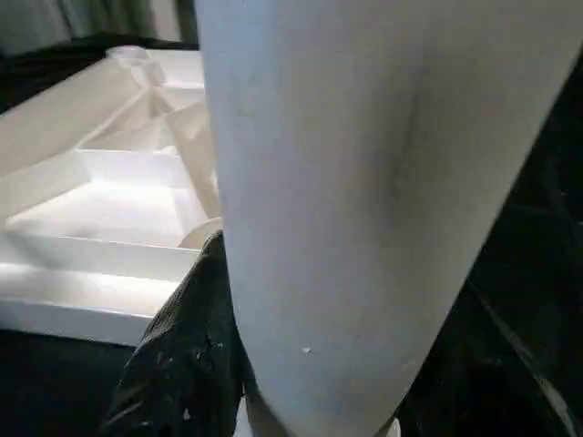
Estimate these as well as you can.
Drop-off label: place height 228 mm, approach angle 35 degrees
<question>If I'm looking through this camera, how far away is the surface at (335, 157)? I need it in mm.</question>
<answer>44 mm.</answer>
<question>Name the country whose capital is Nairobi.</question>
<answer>Kenya</answer>
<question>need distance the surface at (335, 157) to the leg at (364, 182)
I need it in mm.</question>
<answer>5 mm.</answer>
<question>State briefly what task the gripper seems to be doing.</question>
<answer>Holding or moving a part</answer>
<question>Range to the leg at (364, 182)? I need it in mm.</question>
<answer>45 mm.</answer>
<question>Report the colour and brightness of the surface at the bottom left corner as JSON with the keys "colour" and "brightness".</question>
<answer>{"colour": "black", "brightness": "dark"}</answer>
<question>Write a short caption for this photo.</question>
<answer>Close-up of a tapered white object</answer>
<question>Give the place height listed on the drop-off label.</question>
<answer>228 mm</answer>
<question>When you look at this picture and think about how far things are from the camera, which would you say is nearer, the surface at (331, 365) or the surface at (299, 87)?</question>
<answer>The surface at (299, 87).</answer>
